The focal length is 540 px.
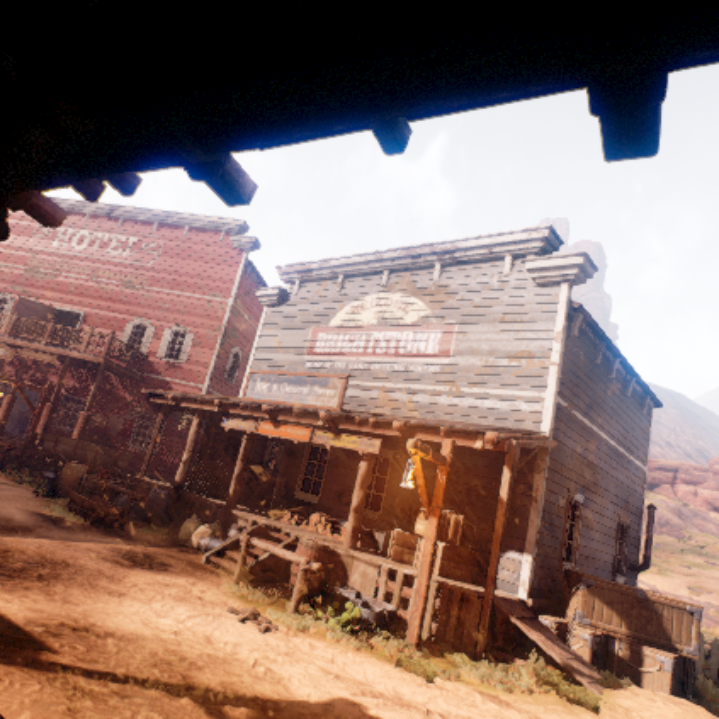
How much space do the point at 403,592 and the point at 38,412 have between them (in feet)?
47.5

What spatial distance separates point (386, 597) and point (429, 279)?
7.98 m

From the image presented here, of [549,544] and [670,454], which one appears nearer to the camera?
[549,544]

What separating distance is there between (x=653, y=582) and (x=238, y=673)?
34.3 metres

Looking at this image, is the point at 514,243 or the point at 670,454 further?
the point at 670,454

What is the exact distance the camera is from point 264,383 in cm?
1437

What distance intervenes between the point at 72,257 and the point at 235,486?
1806 cm

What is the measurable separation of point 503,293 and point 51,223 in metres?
11.0

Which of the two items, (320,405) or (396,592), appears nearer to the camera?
(396,592)

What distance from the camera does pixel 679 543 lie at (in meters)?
42.9

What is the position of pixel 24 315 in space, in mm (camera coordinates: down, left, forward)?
(-2082, 15758, 23964)

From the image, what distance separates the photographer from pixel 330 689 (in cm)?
605

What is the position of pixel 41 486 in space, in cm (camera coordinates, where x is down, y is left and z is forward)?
(347, 867, 1405)

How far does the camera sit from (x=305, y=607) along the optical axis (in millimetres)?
9627

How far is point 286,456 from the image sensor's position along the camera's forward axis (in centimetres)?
1570

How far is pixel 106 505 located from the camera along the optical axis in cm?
1208

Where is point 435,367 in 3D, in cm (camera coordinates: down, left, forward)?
(19, -183, 1377)

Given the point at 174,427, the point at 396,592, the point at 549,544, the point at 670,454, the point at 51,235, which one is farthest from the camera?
the point at 670,454

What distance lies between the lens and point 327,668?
6.71 metres

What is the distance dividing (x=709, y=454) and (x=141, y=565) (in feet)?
271

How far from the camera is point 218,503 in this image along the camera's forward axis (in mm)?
14301

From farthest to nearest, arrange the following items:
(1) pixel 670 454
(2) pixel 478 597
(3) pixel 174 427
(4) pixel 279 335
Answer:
(1) pixel 670 454 → (3) pixel 174 427 → (4) pixel 279 335 → (2) pixel 478 597

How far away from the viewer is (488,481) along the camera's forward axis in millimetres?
12041
